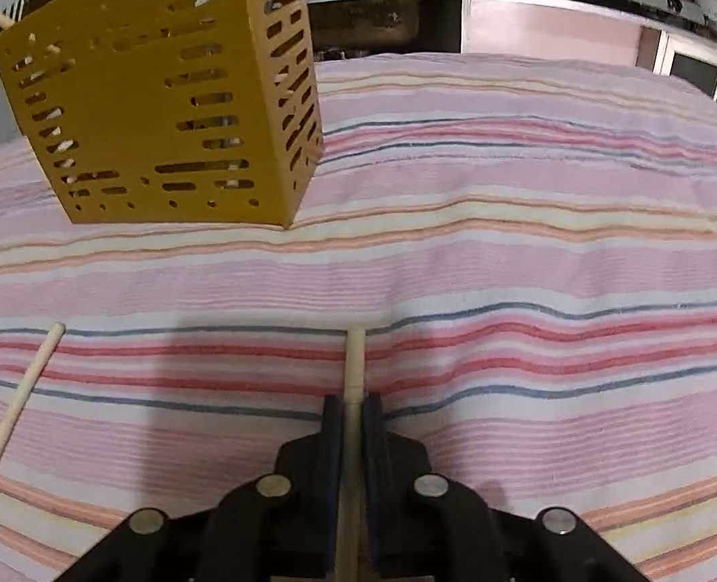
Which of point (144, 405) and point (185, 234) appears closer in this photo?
point (144, 405)

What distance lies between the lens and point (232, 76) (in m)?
0.137

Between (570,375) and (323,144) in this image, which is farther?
(323,144)

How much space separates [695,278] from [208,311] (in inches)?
8.19

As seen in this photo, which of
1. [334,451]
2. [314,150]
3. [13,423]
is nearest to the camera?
[334,451]

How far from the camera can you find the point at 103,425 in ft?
0.394

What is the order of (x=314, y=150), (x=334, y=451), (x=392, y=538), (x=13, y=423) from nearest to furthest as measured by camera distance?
1. (x=392, y=538)
2. (x=334, y=451)
3. (x=13, y=423)
4. (x=314, y=150)

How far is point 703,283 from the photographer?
13.8 centimetres

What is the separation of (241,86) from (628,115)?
26.5 cm

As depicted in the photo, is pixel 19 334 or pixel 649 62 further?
pixel 649 62

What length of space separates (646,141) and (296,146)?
0.225 m

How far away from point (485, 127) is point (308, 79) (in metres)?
0.105

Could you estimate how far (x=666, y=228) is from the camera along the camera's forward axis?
0.532 ft

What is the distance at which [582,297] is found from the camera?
140 mm

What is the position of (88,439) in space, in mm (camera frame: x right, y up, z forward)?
(-94, -52, 117)

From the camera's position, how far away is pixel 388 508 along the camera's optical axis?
0.072 metres

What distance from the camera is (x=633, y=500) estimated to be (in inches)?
3.59

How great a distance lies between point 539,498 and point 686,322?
0.318ft

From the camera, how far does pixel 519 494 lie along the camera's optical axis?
0.099 metres

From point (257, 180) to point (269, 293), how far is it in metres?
0.054

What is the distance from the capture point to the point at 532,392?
119mm

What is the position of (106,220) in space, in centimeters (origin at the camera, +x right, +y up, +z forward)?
(-14.4, 4.1, 20.4)

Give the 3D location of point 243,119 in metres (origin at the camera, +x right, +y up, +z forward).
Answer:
(-0.045, 0.068, 0.151)
